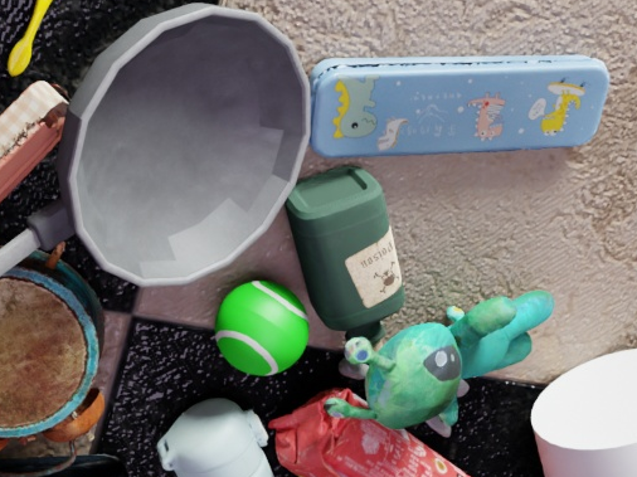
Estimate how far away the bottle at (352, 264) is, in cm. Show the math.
Edges: (330, 169), (372, 341)
Physical span ≈ 12.2 cm
Span in pixels = √((372 - 330)² + (341 - 169)²) = 177 px
Focal length ≈ 1160 px
Depth = focal length · physical span / span in pixels = 1160 · 12.2 / 177 = 80.0 cm
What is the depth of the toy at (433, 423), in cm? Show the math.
Edges: (340, 361), (450, 435)
Physical span ≈ 9.9 cm
Span in pixels = √((450 - 340)² + (435 - 361)²) = 133 px
Depth = focal length · physical span / span in pixels = 1160 · 9.9 / 133 = 86.3 cm
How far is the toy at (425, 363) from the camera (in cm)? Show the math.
Edges: (324, 407), (531, 343)
Physical span ≈ 15.3 cm
Span in pixels = √((531 - 324)² + (407 - 343)²) = 217 px
Depth = focal length · physical span / span in pixels = 1160 · 15.3 / 217 = 81.8 cm
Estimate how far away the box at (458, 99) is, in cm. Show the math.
Edges: (310, 107), (605, 103)
Physical span ≈ 19.5 cm
Span in pixels = √((605 - 310)² + (107 - 103)²) = 295 px
Depth = focal length · physical span / span in pixels = 1160 · 19.5 / 295 = 76.7 cm
